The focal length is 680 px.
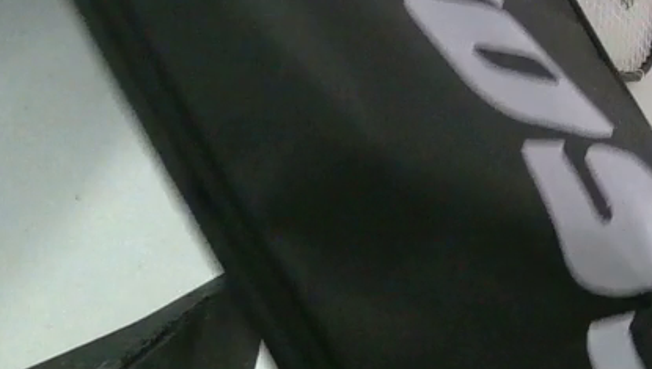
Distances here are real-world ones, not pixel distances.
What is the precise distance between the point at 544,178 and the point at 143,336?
3.24 inches

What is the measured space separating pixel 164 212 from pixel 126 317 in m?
0.034

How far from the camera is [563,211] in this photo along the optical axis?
136 mm

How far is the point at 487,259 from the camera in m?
0.136

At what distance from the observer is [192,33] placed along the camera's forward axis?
146 millimetres

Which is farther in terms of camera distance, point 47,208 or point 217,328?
point 47,208

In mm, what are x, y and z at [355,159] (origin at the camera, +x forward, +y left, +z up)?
(140, -7, 5)

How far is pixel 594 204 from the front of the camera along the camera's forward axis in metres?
0.136

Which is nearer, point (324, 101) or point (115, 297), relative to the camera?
point (324, 101)

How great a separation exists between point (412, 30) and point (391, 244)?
4.8cm

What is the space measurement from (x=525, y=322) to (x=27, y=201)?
5.55 inches

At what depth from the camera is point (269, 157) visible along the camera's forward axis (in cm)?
14.1

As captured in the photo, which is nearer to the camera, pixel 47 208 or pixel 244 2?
pixel 244 2

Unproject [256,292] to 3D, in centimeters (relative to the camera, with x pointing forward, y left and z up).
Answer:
(14.0, 1.3, -2.2)

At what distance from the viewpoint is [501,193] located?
0.137m

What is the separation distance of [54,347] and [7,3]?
3.74 inches

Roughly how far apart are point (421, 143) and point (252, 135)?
34 millimetres

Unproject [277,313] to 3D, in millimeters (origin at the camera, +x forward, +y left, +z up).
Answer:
(139, 9, -26)

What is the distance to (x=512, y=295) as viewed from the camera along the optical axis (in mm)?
135

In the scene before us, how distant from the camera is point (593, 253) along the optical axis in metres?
0.133

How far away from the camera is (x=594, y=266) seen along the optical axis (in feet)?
0.437
